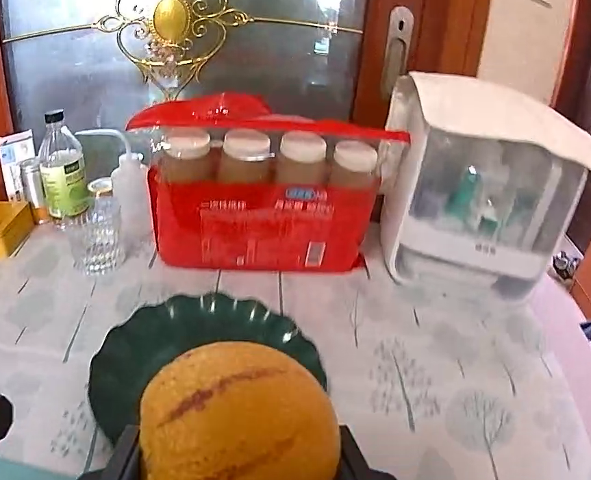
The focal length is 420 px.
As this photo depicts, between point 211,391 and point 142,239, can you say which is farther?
point 142,239

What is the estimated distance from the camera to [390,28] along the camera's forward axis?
23.13 inches

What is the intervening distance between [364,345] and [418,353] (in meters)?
0.07

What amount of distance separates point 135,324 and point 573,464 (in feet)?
1.81

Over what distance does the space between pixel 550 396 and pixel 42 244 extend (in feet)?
2.56

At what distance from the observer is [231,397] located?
0.296 ft

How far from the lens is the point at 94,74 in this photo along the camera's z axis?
0.61 meters

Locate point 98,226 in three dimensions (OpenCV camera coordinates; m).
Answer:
(-0.262, -0.025, 0.521)

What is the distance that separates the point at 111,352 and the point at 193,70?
45.6 centimetres

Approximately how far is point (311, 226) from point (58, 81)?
0.50m

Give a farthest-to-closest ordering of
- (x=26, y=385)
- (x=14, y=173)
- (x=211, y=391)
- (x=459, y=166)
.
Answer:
(x=14, y=173)
(x=459, y=166)
(x=26, y=385)
(x=211, y=391)

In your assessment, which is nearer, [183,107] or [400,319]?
[183,107]

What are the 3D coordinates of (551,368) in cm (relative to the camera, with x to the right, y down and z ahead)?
(37.2, 15.9, 49.7)

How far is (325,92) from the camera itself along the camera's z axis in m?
0.66

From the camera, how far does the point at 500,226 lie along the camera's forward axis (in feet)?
1.72

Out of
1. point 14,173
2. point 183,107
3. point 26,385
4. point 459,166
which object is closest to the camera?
point 26,385

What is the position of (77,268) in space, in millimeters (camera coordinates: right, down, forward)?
(-309, 31, 541)

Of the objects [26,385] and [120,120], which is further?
[120,120]

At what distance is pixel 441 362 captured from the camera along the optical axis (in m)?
0.48

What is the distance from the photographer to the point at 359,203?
0.52 meters

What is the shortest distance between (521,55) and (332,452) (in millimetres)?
791

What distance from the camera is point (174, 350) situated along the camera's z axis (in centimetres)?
43.4

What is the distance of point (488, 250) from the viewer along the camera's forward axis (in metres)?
0.52
